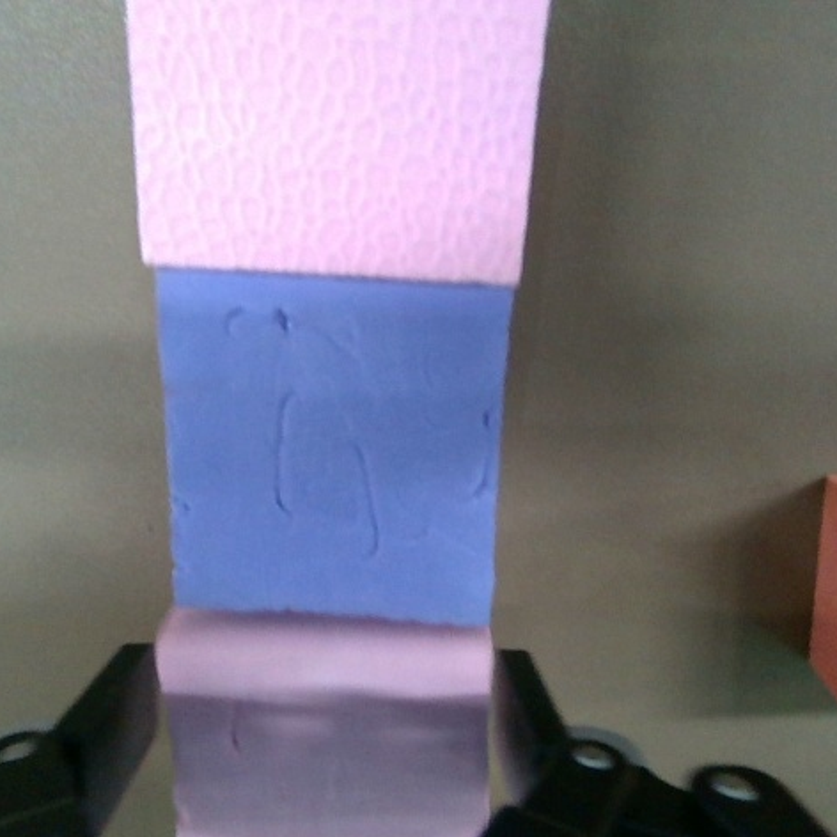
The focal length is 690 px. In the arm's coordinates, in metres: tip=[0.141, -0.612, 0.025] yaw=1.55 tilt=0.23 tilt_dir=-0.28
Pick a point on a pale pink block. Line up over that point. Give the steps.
Pale pink block: at (321, 745)
Where the gripper would land: (325, 693)
Gap right in the picture ≈ 0.004 m
Gap up in the picture ≈ 0.013 m (measured in the arm's xy plane; from this camera angle, the point appears below the landing spot)
Picture right, in the arm's axes = (cos(yaw), sin(yaw)) = (cos(1.55), sin(1.55)) = (0.021, 1.000)
Picture up, in the arm's axes = (-sin(yaw), cos(yaw)) = (-1.000, 0.021)
Move = gap right × picture right + gap up × picture up = 0.004 × (0.021, 1.000) + 0.013 × (-1.000, 0.021) = (-0.013, 0.004) m
Goal = tip + move = (0.141, -0.612) + (-0.013, 0.004) = (0.128, -0.608) m
Distance to move = √((-0.013)² + 0.004²) = 0.014 m
Lined up before moving (within 0.02 m)? 0.014 < 0.02, so yes
